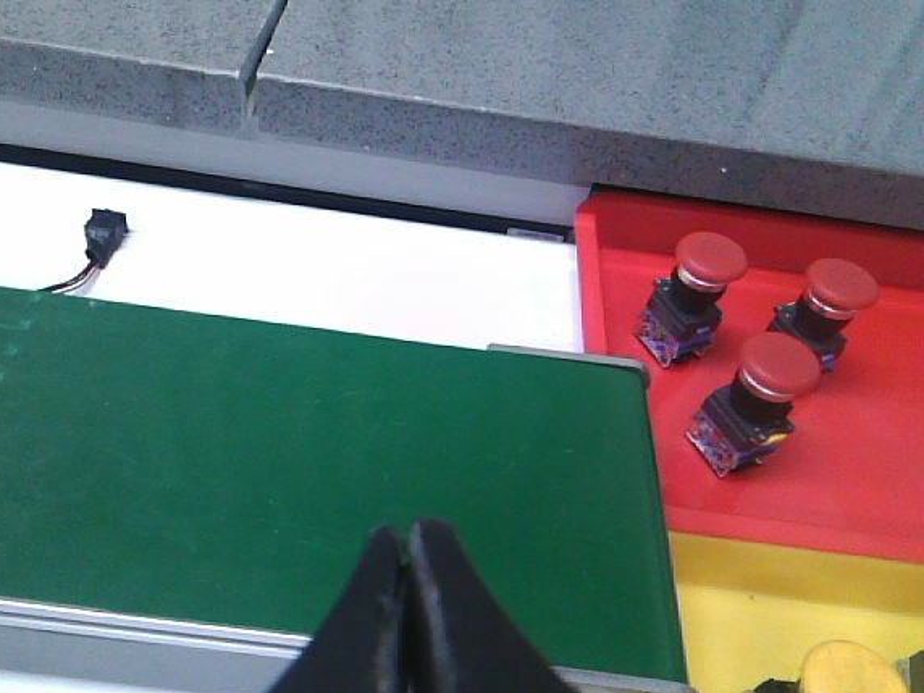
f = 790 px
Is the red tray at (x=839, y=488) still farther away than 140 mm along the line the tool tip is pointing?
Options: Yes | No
Yes
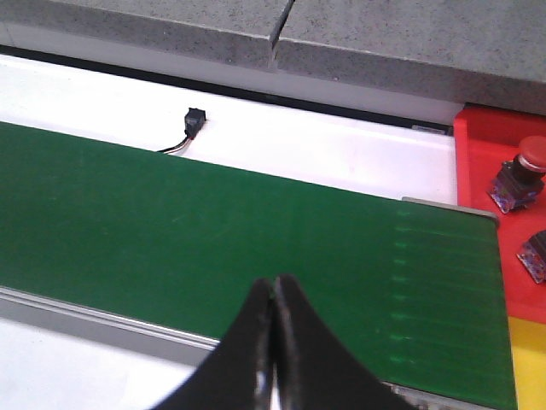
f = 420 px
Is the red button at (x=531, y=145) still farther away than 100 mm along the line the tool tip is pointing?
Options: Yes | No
Yes
